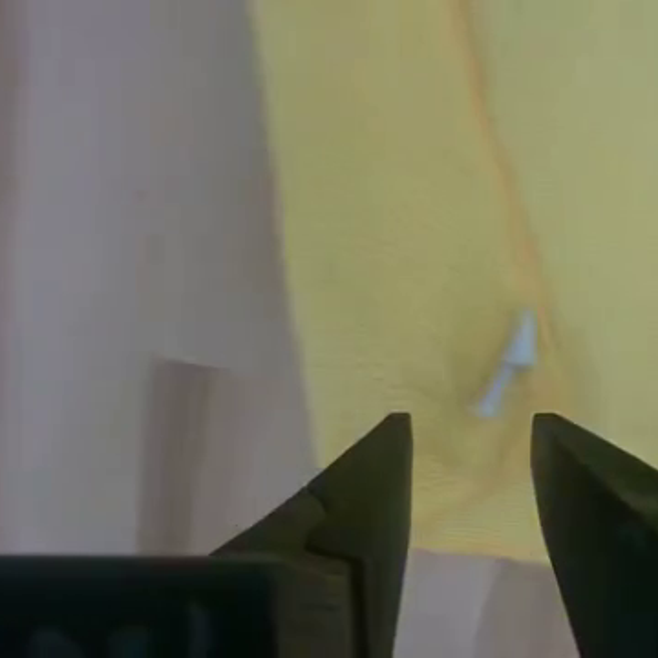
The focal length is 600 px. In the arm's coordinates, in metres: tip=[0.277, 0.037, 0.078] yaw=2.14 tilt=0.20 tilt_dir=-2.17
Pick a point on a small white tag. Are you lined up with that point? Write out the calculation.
Small white tag: pixel (507, 377)
Where the gripper would land: (468, 341)
Gap right in the picture: about 0.014 m
Gap up in the picture: about -0.012 m
Picture right, in the arm's axes = (cos(yaw), sin(yaw)) = (cos(2.14), sin(2.14)) = (-0.539, 0.842)
Picture up, in the arm's axes = (-sin(yaw), cos(yaw)) = (-0.842, -0.539)
Move = gap right * picture right + gap up * picture up = 0.014 * (-0.539, 0.842) + (-0.012) * (-0.842, -0.539) = (0.003, 0.018) m
New position = tip + move = (0.277, 0.037) + (0.003, 0.018) = (0.280, 0.055) m
Length of the move = sqrt(0.003^2 + 0.018^2) = 0.018 m
Lined up (within 0.02 m)? 0.018 < 0.02, so yes
